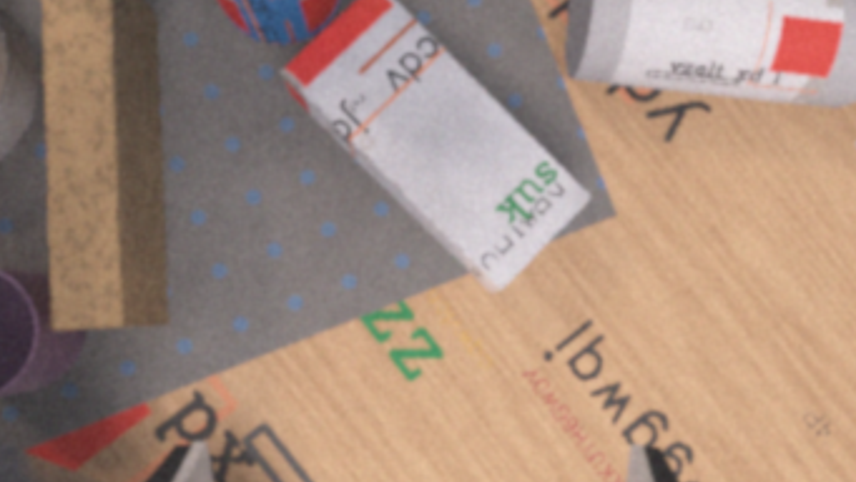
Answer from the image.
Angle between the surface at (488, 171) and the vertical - 90 deg
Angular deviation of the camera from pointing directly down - 6 deg
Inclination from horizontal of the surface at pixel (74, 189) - 0 deg
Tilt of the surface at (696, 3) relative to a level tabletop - 4 deg
